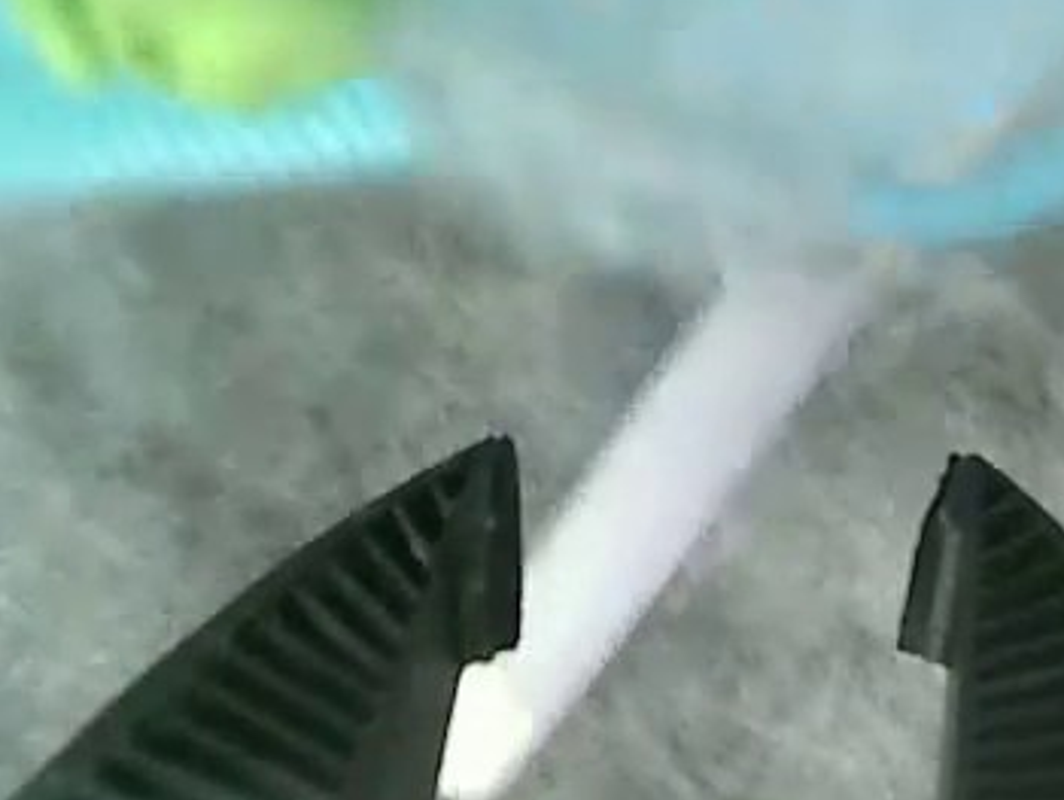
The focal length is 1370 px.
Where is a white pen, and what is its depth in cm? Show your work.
Pixel: (652, 485)
Edge pixels: (581, 479), (684, 554)
Size in the image = sqrt((684 - 581)**2 + (554 - 479)**2) = 127 px
Actual size ~ 1.4 cm
Depth = focal length * actual size / size in the image = 1370 * 1.4 / 127 = 15.1 cm
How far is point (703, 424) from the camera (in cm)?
14.1
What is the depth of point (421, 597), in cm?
10.8
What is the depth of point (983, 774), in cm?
9.0
